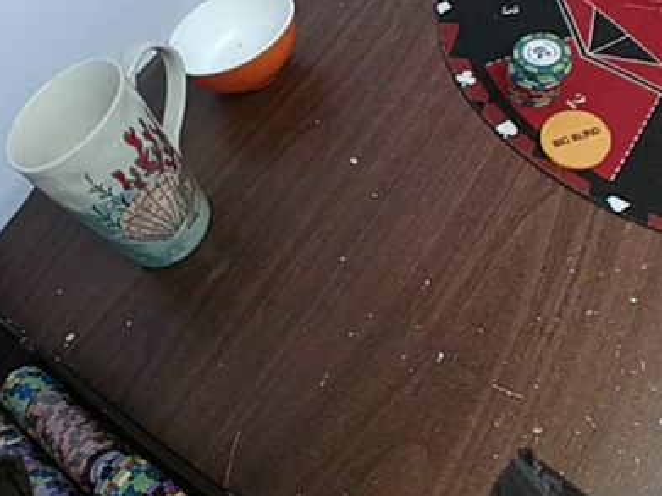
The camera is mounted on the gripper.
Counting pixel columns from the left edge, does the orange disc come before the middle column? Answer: no
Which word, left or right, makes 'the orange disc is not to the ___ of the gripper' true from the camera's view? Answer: left
